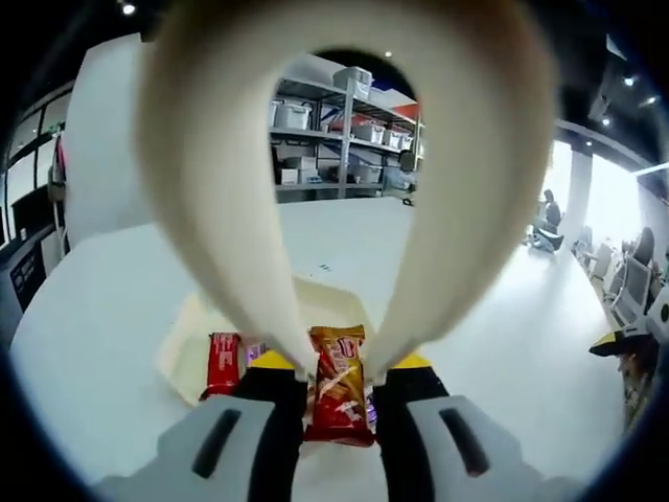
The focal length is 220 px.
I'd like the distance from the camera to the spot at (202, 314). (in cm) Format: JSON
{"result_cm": 20.7}
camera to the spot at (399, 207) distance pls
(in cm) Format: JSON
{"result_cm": 101.2}
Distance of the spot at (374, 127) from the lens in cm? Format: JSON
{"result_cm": 248.7}
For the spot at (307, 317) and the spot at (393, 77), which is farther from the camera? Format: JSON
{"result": "spot at (393, 77)"}
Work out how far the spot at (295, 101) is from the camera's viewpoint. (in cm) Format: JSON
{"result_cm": 224.2}
